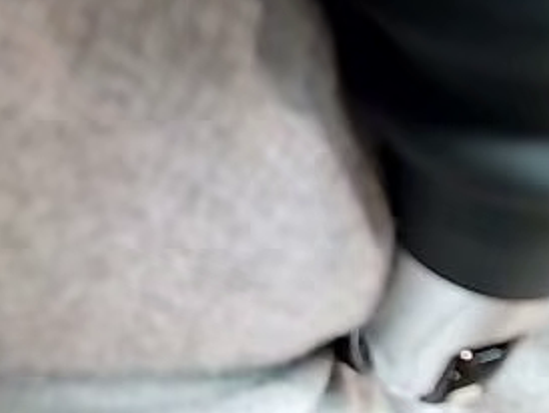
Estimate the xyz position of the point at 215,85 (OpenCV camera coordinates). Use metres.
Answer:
(-0.006, -0.013, 0.063)

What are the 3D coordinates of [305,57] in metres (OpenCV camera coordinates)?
(0.003, -0.016, 0.067)

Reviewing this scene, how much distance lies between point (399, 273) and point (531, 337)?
23 millimetres

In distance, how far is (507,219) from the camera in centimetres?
6.7

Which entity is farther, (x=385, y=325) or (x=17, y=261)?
(x=385, y=325)

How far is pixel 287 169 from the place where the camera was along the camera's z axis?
0.07m

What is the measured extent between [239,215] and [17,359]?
2.8cm

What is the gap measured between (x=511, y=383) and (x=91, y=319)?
0.06 metres

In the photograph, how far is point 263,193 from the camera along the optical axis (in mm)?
69

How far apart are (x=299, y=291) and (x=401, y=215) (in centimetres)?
1.6

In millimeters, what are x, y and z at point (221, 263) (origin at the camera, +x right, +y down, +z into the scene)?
(-6, 7, 70)

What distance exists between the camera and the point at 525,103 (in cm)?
5.9

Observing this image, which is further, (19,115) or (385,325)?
(385,325)

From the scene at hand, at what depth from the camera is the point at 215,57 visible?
6.3 cm

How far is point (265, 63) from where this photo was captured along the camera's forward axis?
65 mm

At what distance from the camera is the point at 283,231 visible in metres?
0.07

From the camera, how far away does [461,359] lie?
8.7cm

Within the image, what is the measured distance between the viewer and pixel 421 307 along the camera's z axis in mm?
81

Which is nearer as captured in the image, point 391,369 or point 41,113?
point 41,113
